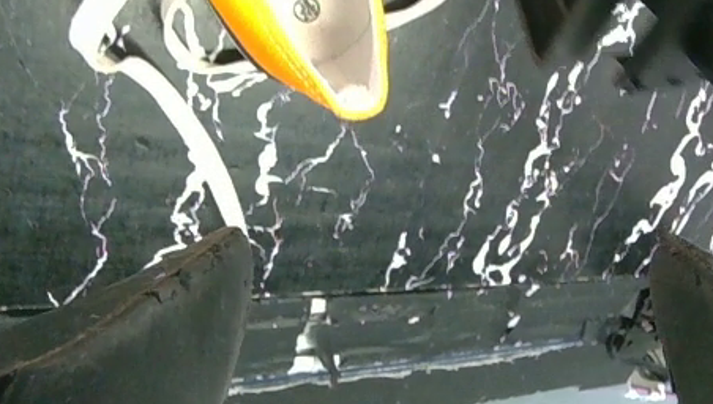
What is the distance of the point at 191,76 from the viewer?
314mm

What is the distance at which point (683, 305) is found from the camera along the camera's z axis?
0.119m

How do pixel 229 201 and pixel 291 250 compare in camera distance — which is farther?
pixel 291 250

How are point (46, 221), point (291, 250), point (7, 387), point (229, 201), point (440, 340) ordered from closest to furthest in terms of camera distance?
point (7, 387)
point (46, 221)
point (229, 201)
point (291, 250)
point (440, 340)

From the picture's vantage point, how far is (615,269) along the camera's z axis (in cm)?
52.3

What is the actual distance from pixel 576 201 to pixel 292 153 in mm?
212

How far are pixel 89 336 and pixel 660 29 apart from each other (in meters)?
0.204

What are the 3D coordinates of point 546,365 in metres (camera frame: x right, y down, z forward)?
(0.159, 0.136, 0.561)

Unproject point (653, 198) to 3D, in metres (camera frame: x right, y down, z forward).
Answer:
(0.225, -0.002, 0.490)

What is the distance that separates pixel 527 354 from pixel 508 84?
0.835ft

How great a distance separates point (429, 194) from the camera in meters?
0.406

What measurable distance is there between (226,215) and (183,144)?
0.148 feet

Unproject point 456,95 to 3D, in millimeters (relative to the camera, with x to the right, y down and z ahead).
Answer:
(56, -59, 371)

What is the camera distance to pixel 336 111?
0.869 feet

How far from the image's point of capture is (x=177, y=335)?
0.115 meters

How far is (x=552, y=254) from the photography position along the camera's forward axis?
48.2 centimetres

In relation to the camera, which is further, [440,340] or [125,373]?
[440,340]

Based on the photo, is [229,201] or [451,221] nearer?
[229,201]

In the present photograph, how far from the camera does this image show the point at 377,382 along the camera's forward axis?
49.0 cm

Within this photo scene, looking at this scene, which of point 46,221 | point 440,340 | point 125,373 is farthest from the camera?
point 440,340

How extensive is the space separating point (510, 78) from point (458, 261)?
0.434ft

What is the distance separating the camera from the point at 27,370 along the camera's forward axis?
7.9cm
